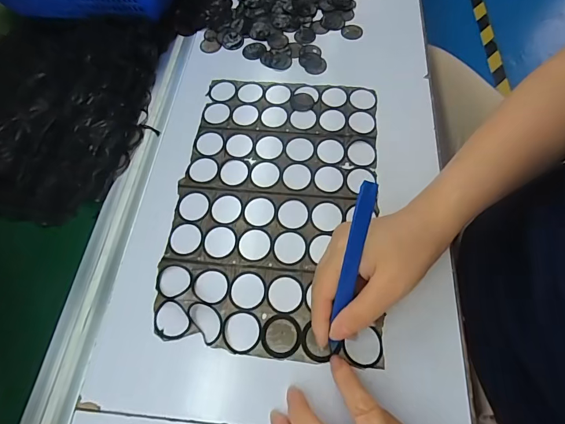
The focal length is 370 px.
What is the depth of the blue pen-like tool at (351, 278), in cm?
26.9
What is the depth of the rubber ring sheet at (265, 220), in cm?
36.8
